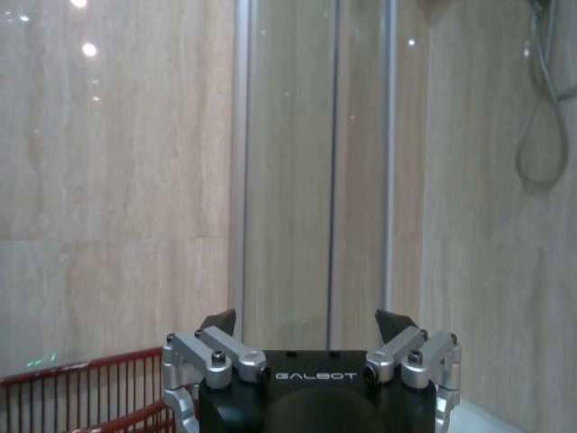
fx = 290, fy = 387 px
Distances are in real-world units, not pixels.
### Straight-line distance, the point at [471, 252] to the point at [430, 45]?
Approx. 63.2 cm

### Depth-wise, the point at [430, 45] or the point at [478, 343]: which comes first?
The point at [478, 343]

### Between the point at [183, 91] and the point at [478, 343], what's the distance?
Approx. 108.6 cm

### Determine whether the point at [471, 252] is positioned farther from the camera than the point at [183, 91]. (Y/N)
Y

